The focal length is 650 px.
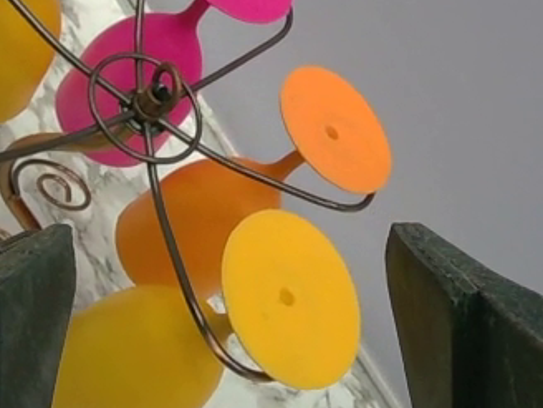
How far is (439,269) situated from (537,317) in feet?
0.080

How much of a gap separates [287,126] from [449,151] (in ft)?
1.211

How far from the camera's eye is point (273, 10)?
341 millimetres

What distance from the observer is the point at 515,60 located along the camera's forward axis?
1.871 ft

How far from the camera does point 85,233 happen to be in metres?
0.610

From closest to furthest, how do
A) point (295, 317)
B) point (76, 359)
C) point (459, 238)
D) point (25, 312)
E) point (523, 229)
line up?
1. point (25, 312)
2. point (295, 317)
3. point (76, 359)
4. point (523, 229)
5. point (459, 238)

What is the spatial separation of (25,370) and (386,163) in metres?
0.258

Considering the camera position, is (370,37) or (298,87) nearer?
(298,87)

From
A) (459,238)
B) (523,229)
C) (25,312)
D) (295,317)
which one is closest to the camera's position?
(25,312)

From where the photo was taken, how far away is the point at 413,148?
2.169 ft

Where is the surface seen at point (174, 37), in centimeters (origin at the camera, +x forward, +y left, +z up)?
(37.3, 5.6, 9.7)

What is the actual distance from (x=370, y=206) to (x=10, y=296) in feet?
2.059

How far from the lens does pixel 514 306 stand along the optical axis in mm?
95

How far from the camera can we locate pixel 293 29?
0.683 metres

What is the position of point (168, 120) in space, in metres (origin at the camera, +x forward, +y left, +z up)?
(0.298, 0.048, 0.039)

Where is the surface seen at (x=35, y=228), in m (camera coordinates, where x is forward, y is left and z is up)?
(0.382, 0.139, -0.014)

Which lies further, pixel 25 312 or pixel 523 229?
pixel 523 229

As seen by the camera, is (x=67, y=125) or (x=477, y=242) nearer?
(x=67, y=125)

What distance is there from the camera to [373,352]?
79.4cm

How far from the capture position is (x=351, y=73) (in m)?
0.666

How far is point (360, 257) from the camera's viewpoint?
29.61 inches

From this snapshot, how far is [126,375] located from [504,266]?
457 mm

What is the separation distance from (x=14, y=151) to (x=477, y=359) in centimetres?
27.8
